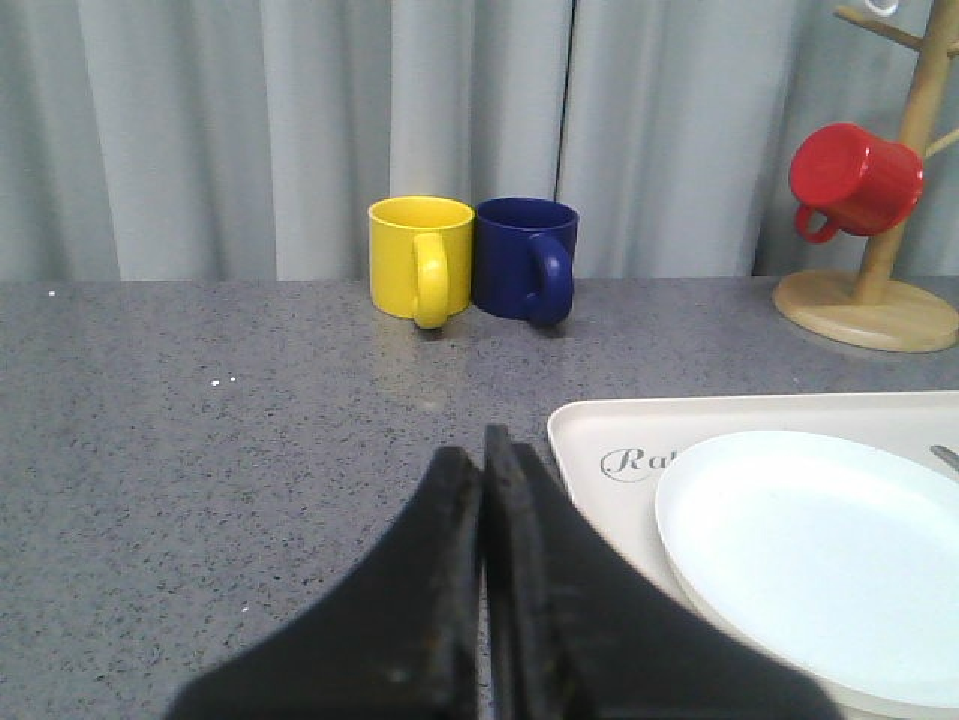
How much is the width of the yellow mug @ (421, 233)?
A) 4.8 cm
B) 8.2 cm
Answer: B
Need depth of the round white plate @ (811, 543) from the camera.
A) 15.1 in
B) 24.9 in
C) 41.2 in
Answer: A
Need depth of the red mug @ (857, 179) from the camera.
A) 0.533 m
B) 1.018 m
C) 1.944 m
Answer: A
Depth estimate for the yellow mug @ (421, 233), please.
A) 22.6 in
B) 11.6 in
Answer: A
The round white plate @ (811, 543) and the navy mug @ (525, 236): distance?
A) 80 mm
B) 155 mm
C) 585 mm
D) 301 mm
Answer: D
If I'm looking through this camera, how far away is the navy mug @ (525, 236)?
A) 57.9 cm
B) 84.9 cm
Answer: A
